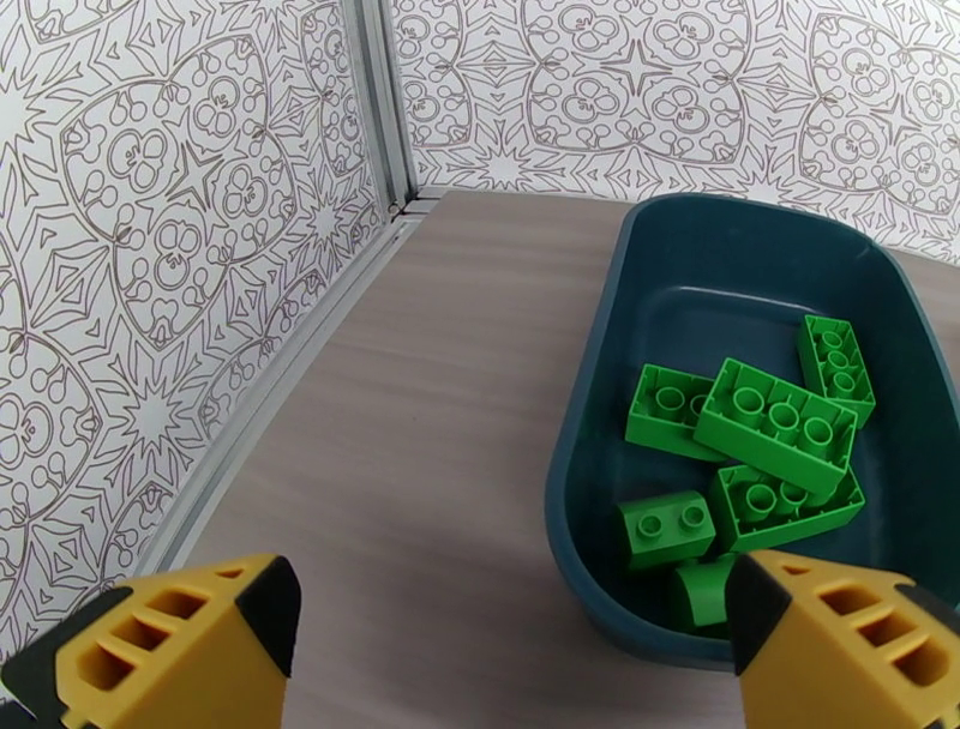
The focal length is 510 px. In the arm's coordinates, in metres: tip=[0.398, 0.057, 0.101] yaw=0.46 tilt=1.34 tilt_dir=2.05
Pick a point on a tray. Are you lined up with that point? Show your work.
Tray: pixel (720, 258)
Spot straight below the gripper: (517, 684)
Gap right in the picture ~ 0.130 m
Gap up in the picture ~ 0.211 m
Picture right, in the arm's axes = (cos(yaw), sin(yaw)) = (cos(0.46), sin(0.46)) = (0.896, 0.444)
Picture up, in the arm's axes = (-sin(yaw), cos(yaw)) = (-0.444, 0.896)
Move = gap right * picture right + gap up * picture up = 0.130 * (0.896, 0.444) + 0.211 * (-0.444, 0.896) = (0.023, 0.247) m
New position = tip + move = (0.398, 0.057) + (0.023, 0.247) = (0.421, 0.304) m
Length of the move = sqrt(0.023**2 + 0.247**2) = 0.248 m
Lined up (within 0.02 m)? 0.248 >= 0.02, so no
